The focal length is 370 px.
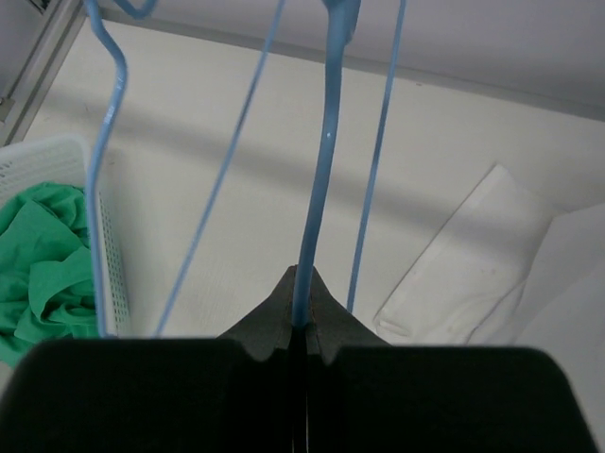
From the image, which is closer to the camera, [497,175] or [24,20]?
[497,175]

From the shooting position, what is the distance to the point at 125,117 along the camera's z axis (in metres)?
0.618

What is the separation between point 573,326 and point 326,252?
292 millimetres

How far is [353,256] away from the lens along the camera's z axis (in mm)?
517

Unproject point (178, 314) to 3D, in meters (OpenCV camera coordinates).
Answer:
(-0.181, 0.120, 0.530)

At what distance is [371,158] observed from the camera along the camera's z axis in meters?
0.548

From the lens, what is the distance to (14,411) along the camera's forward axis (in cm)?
3.0

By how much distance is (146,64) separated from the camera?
2.090 ft

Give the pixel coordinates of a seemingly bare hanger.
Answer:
(318, 189)

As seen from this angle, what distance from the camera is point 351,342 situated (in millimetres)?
76

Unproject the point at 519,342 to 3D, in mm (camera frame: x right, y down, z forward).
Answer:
(247, 127, 418)

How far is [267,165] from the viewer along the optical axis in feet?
1.855

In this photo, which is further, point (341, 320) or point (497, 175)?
point (497, 175)

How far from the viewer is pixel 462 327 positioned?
18.81 inches

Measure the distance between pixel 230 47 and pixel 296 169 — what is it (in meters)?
0.257

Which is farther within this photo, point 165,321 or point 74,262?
point 165,321

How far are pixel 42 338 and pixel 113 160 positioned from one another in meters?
0.288

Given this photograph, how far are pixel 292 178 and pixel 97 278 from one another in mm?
295
